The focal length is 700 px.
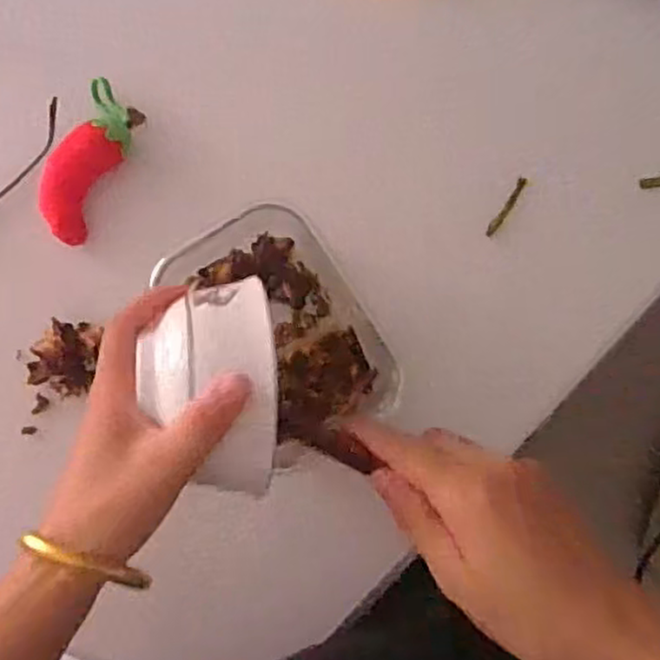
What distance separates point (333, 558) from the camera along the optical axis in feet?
2.104

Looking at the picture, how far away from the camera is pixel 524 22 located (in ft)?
1.802

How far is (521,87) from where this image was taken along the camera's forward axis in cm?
55.7

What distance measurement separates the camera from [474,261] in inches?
22.01

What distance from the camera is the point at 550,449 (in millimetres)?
868

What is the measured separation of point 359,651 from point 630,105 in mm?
446

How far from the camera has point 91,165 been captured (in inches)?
19.47

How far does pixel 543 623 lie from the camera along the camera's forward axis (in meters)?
0.302

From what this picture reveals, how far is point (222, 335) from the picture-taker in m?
0.334

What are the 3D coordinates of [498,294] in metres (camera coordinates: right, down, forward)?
(0.130, -0.032, 0.551)

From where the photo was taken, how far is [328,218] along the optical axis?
568mm

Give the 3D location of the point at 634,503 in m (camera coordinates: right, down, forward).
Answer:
(0.337, 0.184, 0.826)

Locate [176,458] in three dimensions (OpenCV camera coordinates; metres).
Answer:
(-0.068, 0.053, 0.311)

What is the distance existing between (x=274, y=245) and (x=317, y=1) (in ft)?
0.724
